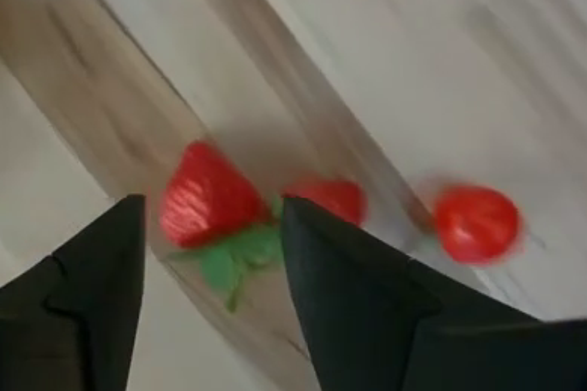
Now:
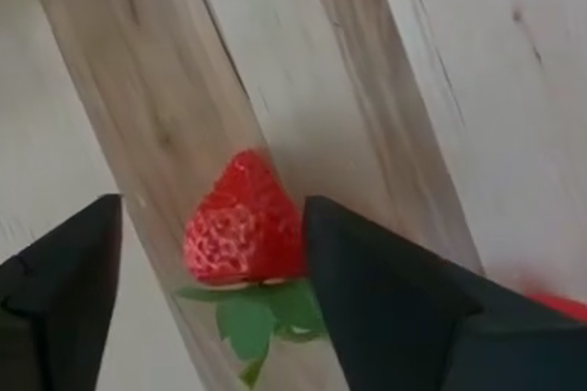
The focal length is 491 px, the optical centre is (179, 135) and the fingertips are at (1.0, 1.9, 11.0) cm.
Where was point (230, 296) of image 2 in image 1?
[203, 248]
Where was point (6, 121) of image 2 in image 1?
[12, 170]
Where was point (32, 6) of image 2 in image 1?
[8, 79]
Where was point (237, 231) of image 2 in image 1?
[194, 198]
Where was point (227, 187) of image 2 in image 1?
[184, 171]
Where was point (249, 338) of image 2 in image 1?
[225, 275]
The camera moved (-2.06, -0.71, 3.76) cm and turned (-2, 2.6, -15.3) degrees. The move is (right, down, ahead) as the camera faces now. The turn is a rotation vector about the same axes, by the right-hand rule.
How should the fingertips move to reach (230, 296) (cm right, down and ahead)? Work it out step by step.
Match in image 1: (203, 248)
Lens distortion: small
Corrected for the turn = (203, 248) rotated by (2, -2.6, 15.3) degrees = (153, 230)
Disparity in x = 153 − 230 = -77 px
Pixels from centre = 153 − 179 = -26 px
Depth = (focal length × move right − pixels from centre × move ahead) / disparity = (491 × (-2.06) − (-26) × 3.76) / (-77) = (-1011.46 − (-97.76)) / (-77) = -913.7 / (-77) = 11.9 cm
Right of the camera = (x − centre x) × depth / focal length = (230 − 179) × 11.9 / 491 = 1.2 cm
Down from the camera = (y − centre y) × depth / focal length = (296 − 135) × 11.9 / 491 = 3.9 cm
Offset = (right, down, depth) − fingertips = (1.2, 3.9, 11.9) − (1.0, 1.9, 11.0) = (0.2, 2.0, 0.9) cm
Would the fingertips close on that exact spot? no
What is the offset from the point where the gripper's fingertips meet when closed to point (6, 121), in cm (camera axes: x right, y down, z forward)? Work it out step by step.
Match in image 1: (12, 170)
Lens distortion: small
Corrected for the turn = (12, 170) rotated by (2, -2.6, 15.3) degrees = (-14, 104)
Disparity in x = -14 − 6 = -20 px
Pixels from centre = -14 − 179 = -193 px
Depth = (focal length × move right − pixels from centre × move ahead) / disparity = (491 × (-2.06) − (-193) × 3.76) / (-20) = (-1011.46 − (-725.68)) / (-20) = -285.78 / (-20) = 14.3 cm
Right of the camera = (x − centre x) × depth / focal length = (6 − 179) × 14.3 / 491 = -5.0 cm
Down from the camera = (y − centre y) × depth / focal length = (121 − 135) × 14.3 / 491 = -0.4 cm
Offset = (right, down, depth) − fingertips = (-5.0, -0.4, 14.3) − (1.0, 1.9, 11.0) = (-6.0, -2.3, 3.3) cm
Would the fingertips close on that exact spot? no
